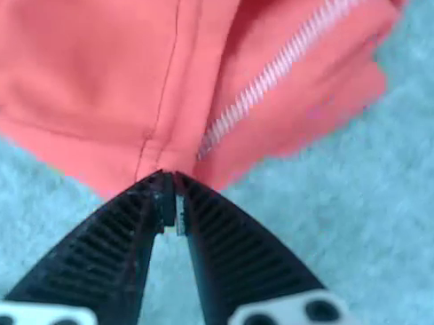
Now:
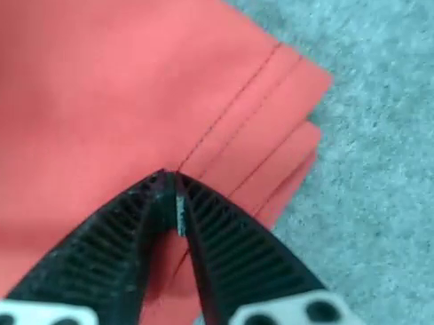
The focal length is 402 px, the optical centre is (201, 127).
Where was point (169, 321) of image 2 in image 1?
[222, 181]
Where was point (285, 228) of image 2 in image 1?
[331, 141]
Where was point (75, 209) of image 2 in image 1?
[182, 78]
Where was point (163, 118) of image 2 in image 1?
[270, 25]
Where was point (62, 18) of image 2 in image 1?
out of view
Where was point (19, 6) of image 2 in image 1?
out of view
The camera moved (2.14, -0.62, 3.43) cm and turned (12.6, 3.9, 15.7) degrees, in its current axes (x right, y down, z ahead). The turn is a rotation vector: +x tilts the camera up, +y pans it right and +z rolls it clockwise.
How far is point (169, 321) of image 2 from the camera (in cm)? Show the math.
In image 1: (222, 181)
Lens distortion: small
Corrected for the turn = (222, 181) rotated by (-12.6, -3.9, -15.7) degrees = (222, 269)
Disparity in x = 222 - 169 = 53 px
Pixels from centre = 222 - 201 = 21 px
Depth = (focal length * move right - pixels from centre * move ahead) / disparity = (402 * 2.14 - 21 * 3.43) / 53 = (860.28 - 72.03) / 53 = 788.25 / 53 = 14.9 cm
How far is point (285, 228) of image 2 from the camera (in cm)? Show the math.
In image 1: (331, 141)
Lens distortion: small
Corrected for the turn = (331, 141) rotated by (-12.6, -3.9, -15.7) degrees = (315, 197)
Disparity in y = 197 - 228 = -31 px
Pixels from centre = 197 - 127 = 70 px
Depth = (focal length * move down - pixels from centre * move ahead) / disparity = (402 * (-0.62) - 70 * 3.43) / (-31) = (-249.24 - 240.1) / (-31) = -489.34 / (-31) = 15.8 cm
